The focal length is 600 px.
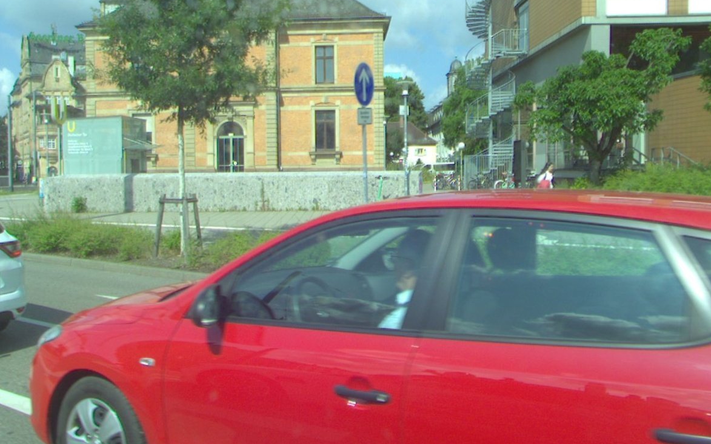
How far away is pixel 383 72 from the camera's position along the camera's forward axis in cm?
3856

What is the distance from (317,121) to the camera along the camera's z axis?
3902 centimetres

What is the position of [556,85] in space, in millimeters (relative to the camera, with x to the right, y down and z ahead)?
(8373, -5563, 25530)

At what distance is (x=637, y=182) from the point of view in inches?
707

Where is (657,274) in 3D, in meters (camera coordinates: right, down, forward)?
(1.37, 0.22, 2.89)

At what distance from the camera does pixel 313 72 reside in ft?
126

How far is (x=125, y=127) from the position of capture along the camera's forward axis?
29.7m

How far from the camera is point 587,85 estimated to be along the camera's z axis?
2357 centimetres

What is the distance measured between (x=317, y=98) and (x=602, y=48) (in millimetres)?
17795

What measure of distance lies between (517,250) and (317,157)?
3649cm

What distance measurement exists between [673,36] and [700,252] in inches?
993

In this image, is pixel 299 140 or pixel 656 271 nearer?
pixel 656 271

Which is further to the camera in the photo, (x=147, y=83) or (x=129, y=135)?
(x=129, y=135)

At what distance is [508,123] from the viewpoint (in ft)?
121

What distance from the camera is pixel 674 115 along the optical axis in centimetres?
2723

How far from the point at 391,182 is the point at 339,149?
18877 mm

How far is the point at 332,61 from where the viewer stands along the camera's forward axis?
143ft

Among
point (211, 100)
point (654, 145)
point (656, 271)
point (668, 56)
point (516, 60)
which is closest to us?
point (656, 271)

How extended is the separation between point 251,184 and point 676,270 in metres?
19.0

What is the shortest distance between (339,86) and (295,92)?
2920 millimetres

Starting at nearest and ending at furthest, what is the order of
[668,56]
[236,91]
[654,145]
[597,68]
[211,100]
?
1. [236,91]
2. [211,100]
3. [668,56]
4. [597,68]
5. [654,145]

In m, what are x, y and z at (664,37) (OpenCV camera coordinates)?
(11.70, -6.82, 23.51)

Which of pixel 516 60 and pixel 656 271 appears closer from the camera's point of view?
pixel 656 271
